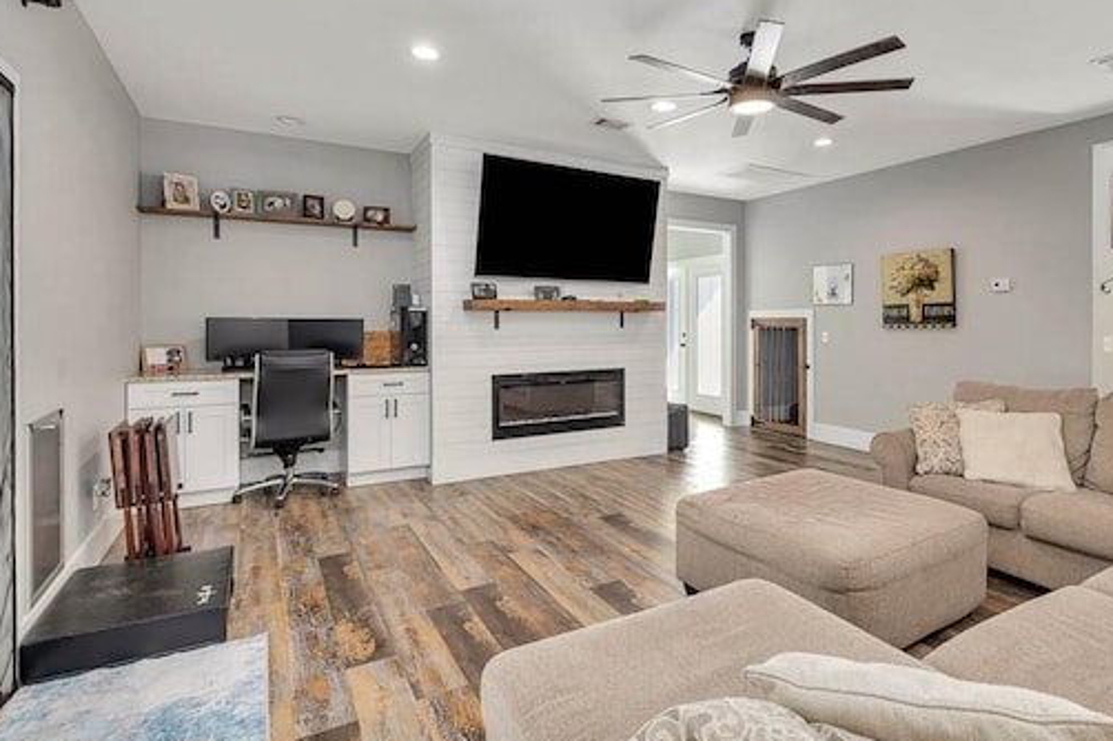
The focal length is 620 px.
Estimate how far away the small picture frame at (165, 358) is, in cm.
421.1
